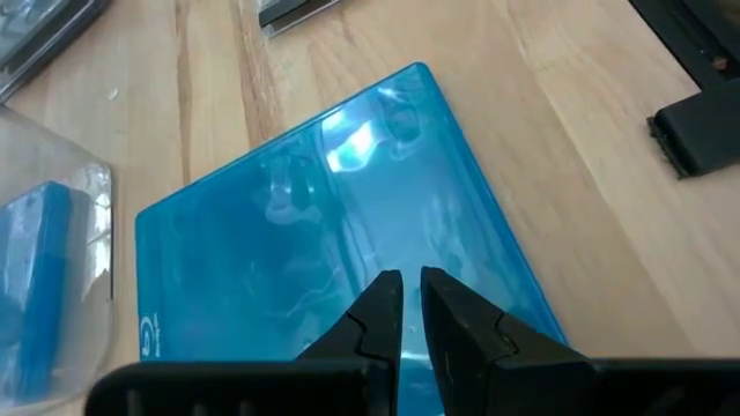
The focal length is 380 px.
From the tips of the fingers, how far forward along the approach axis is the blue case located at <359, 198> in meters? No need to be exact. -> 0.05
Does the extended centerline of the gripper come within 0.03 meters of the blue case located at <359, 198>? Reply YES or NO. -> YES
